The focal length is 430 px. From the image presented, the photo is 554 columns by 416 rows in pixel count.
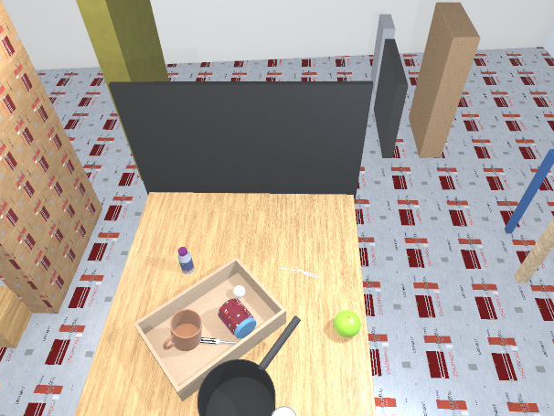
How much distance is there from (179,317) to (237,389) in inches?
10.51

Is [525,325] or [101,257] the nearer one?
[525,325]

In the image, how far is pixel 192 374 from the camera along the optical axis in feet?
4.105

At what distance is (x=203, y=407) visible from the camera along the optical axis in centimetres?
114.7

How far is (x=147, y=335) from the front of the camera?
4.390ft

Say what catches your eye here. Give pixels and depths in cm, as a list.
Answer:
- mug (185, 328): 131.6 cm
- pot (240, 392): 121.1 cm
- jar (237, 318): 128.0 cm
- bottle (186, 261): 143.6 cm

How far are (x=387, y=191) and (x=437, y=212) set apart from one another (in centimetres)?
33.5

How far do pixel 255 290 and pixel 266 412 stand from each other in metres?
0.382

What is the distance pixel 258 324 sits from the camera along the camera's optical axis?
4.438 ft

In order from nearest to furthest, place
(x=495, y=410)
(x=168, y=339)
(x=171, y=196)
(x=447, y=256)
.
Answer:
(x=168, y=339)
(x=171, y=196)
(x=495, y=410)
(x=447, y=256)

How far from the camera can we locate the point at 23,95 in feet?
6.420

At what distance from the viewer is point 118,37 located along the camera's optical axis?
219.6 centimetres

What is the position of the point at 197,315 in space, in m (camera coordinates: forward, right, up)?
(1.270, -0.236, -0.319)

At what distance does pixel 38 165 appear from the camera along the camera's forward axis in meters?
2.079

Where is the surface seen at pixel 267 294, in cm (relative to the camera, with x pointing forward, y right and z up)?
(134.3, -3.0, -27.1)

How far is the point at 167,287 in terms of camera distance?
145.6 cm

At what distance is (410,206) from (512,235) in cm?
59.2

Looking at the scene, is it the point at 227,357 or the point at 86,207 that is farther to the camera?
the point at 86,207
